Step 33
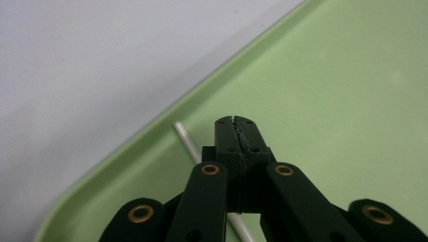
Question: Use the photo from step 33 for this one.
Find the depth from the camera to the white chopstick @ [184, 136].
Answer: 12.3 centimetres.

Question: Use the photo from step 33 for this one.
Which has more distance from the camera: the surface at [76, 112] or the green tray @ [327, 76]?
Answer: The green tray @ [327, 76].

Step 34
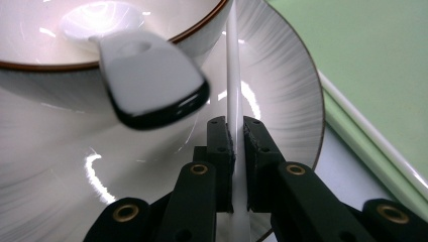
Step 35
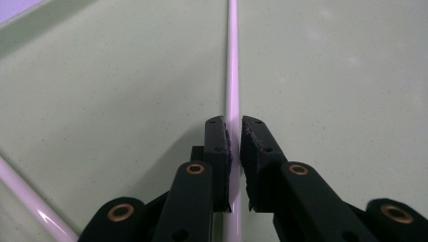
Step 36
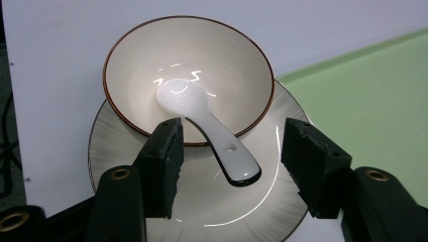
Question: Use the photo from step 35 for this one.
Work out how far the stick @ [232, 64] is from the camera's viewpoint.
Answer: 13.7 centimetres.

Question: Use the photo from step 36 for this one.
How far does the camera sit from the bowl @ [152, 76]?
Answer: 18.9 centimetres.

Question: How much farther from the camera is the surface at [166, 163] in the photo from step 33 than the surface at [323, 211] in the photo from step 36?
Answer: 4.3 centimetres.

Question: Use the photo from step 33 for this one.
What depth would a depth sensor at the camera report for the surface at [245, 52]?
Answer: 14.5 centimetres.

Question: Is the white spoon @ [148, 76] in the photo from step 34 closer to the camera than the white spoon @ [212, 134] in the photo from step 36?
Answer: Yep.

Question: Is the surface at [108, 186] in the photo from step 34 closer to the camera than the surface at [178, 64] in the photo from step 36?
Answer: Yep.

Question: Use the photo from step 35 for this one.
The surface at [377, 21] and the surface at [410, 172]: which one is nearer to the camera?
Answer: The surface at [410, 172].

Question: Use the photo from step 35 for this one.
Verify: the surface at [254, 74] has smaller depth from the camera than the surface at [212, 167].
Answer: Nope.

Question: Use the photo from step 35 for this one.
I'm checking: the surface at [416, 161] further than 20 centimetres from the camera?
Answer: Nope.

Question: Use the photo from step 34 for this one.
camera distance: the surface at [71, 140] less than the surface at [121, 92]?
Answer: Nope.

